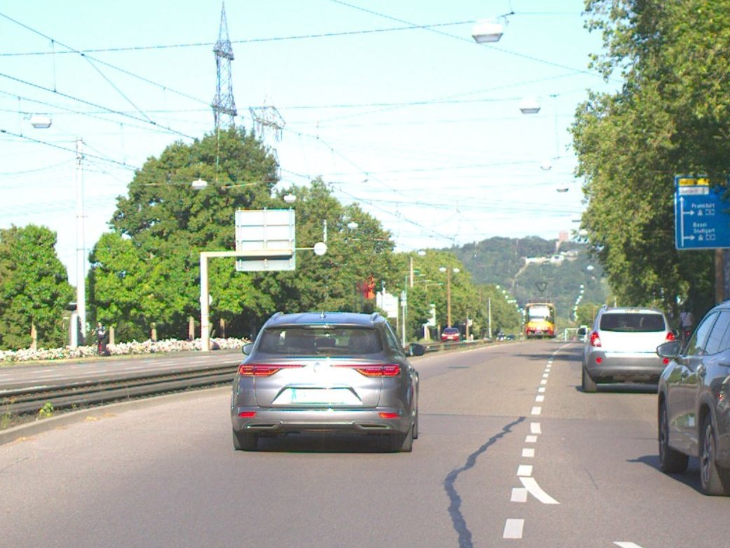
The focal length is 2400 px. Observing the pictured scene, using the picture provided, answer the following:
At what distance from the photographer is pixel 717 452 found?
20.3m

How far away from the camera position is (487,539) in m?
15.6

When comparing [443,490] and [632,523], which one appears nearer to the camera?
[632,523]

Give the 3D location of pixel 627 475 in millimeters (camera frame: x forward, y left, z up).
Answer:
(22180, -2426, -1849)

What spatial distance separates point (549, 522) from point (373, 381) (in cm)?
646

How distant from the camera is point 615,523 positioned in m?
17.1

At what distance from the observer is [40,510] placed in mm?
17359

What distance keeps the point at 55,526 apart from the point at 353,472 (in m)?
5.87

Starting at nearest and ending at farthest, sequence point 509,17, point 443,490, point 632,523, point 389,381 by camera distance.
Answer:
point 632,523 < point 443,490 < point 389,381 < point 509,17

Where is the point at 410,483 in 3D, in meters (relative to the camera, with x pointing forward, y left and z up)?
(20.49, -0.39, -1.78)

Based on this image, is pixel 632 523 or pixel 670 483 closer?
pixel 632 523

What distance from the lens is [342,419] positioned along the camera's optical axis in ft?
75.9

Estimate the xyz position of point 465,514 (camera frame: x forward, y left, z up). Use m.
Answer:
(17.39, -0.73, -1.73)

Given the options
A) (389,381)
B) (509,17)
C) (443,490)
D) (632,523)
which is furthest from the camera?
(509,17)

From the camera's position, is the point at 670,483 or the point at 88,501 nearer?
the point at 88,501

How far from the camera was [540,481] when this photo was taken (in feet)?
68.8

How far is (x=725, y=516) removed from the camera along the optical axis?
58.7 feet

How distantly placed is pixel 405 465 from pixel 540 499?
3520mm

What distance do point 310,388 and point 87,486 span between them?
4.10 meters

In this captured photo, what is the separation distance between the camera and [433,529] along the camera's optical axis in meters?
16.4

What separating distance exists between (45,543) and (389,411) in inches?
336

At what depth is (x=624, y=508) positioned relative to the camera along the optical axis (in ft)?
60.5

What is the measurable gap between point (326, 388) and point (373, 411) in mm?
512
